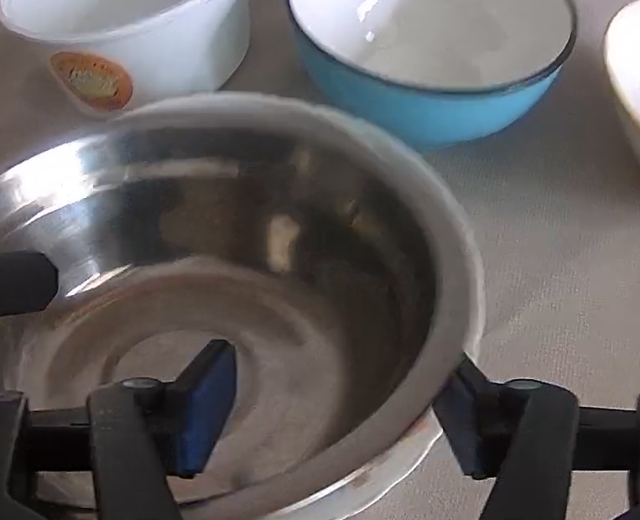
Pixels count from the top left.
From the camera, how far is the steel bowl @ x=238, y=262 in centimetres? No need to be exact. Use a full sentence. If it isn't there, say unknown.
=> The distance from the camera to the steel bowl @ x=238, y=262 comes out to 19 cm.
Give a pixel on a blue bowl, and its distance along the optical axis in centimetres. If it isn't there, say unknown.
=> x=431, y=28, 32 cm
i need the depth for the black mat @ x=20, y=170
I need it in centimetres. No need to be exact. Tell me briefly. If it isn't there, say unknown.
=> unknown
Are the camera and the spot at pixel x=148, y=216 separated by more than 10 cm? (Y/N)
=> Y
